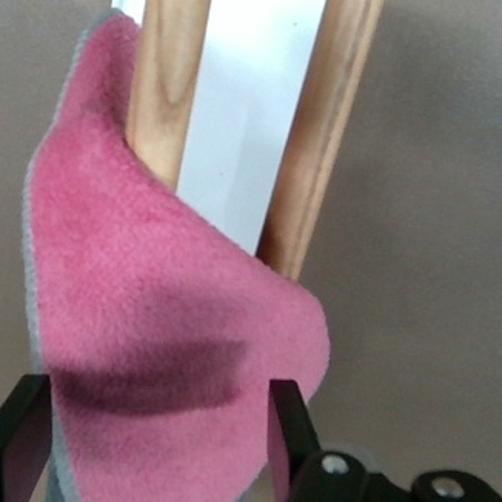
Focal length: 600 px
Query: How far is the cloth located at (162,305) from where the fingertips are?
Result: 42 mm
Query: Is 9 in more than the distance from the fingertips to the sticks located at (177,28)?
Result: yes
